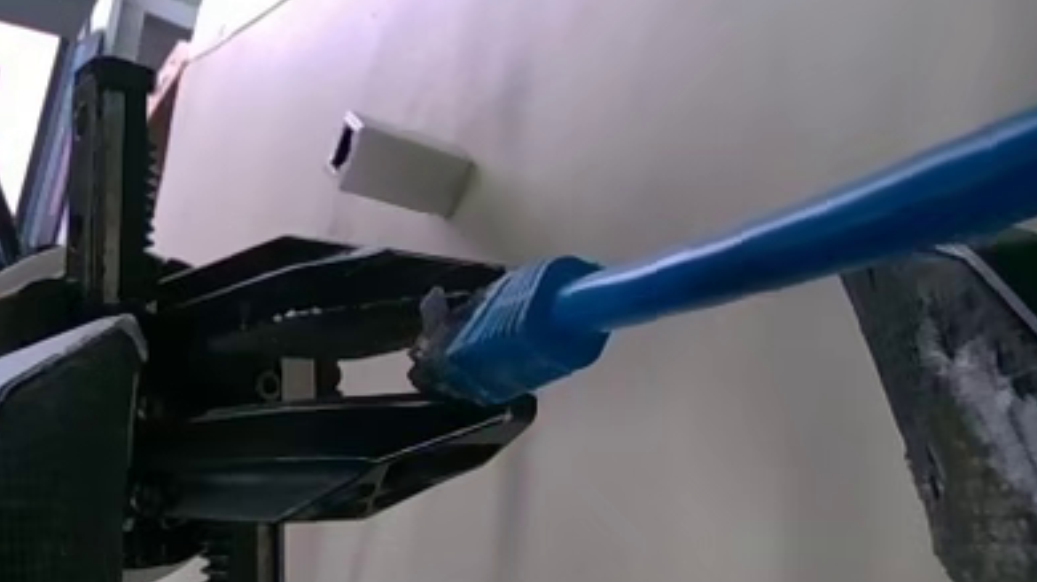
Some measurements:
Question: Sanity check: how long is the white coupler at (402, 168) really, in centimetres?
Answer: roughly 4.0 centimeters

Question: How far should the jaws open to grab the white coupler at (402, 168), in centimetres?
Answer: roughly 2.1 centimeters

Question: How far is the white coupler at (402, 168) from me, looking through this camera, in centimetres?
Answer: roughly 29.9 centimeters

